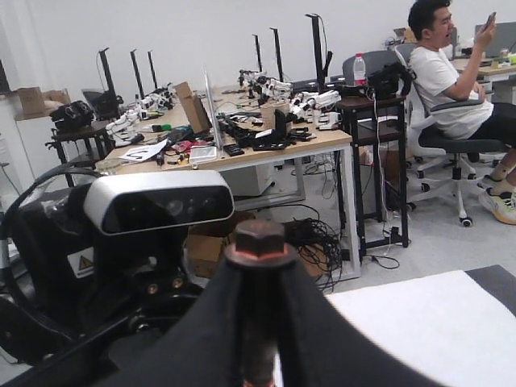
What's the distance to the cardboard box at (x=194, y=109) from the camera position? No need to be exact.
approx. 2.1 metres
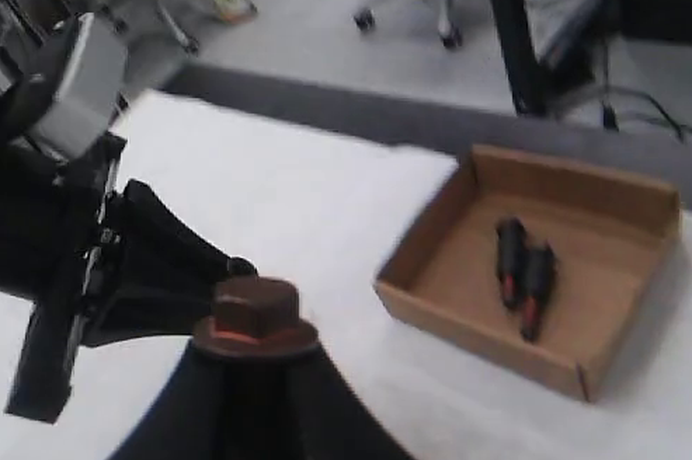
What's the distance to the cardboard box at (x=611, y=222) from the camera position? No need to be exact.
approx. 0.5 metres
